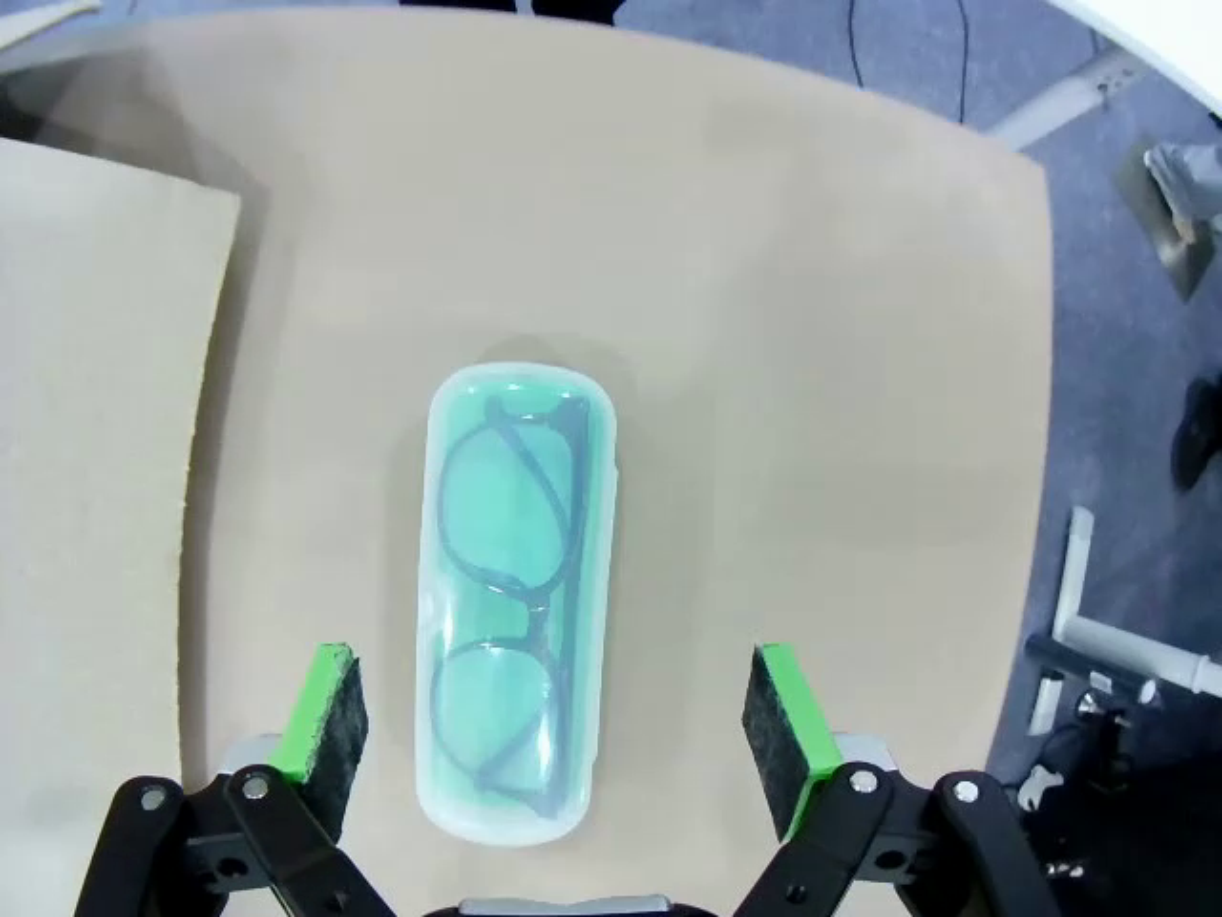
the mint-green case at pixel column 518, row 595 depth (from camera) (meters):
0.219
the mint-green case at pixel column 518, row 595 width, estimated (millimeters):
65
